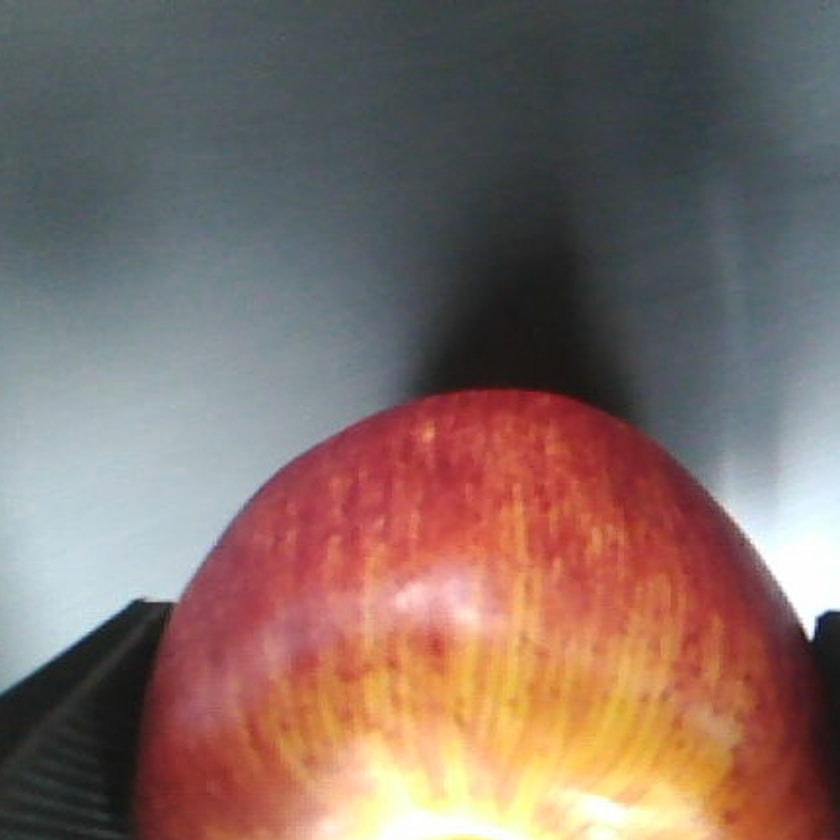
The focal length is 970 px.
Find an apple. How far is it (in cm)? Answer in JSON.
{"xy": [484, 683], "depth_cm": 8.3}
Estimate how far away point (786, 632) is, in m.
0.10
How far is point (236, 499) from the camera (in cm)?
16.6
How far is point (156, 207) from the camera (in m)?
0.15
